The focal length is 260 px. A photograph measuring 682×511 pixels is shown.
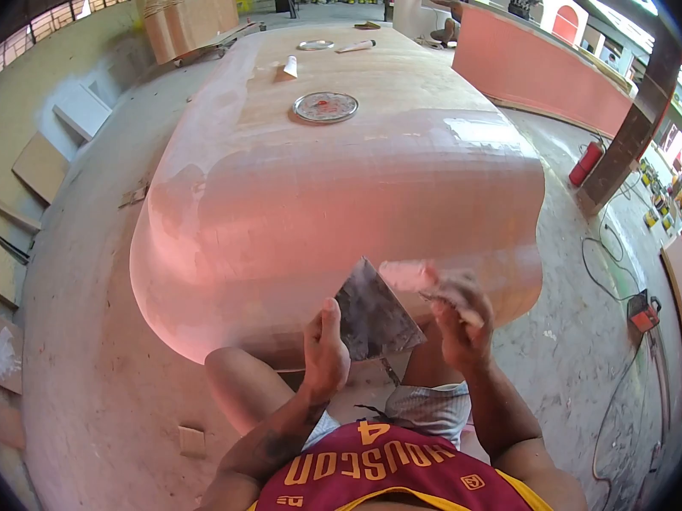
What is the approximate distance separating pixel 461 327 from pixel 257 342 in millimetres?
400

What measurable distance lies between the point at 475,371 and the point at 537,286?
49.3 centimetres

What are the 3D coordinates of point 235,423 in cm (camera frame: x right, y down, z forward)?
(-19.3, 31.2, 38.1)

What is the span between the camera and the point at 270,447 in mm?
278

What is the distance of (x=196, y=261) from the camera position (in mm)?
481

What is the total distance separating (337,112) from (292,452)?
2.132 ft

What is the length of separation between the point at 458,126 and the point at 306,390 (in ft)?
2.047

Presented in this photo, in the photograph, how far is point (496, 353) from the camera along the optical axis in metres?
0.834

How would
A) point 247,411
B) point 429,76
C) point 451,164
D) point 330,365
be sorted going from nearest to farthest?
point 330,365, point 247,411, point 451,164, point 429,76

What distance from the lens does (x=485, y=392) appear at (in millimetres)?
266

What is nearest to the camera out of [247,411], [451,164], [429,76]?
[247,411]

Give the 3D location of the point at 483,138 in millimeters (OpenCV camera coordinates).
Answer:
(338, -275, 510)

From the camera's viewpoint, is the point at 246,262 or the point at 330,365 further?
the point at 246,262

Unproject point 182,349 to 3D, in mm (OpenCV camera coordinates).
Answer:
(-372, 223, 506)

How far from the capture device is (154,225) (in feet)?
1.489

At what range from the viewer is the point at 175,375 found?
75.7 cm

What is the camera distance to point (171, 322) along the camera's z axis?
49.6cm

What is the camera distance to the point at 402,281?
0.246 metres

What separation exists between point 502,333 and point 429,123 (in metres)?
0.833

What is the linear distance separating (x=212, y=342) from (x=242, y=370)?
0.131 metres

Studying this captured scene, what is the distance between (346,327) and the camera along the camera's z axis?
0.338 m

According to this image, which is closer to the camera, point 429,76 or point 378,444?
point 378,444
